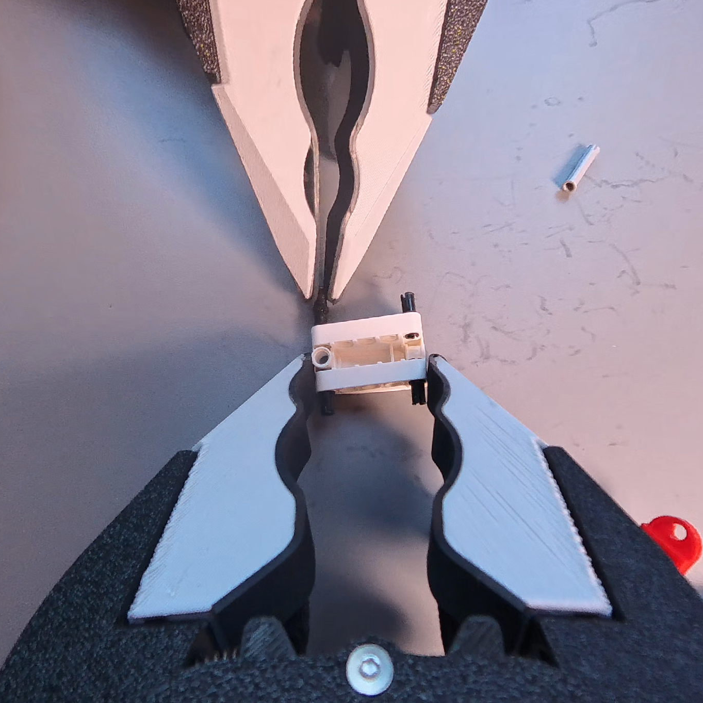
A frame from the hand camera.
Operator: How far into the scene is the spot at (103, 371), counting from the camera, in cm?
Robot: 15.5 centimeters.
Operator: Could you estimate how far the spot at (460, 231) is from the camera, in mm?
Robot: 175 millimeters.
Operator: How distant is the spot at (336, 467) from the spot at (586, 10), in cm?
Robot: 24.1 centimeters.
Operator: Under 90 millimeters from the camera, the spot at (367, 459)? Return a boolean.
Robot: False
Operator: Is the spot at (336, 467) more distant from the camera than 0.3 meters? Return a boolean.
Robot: False
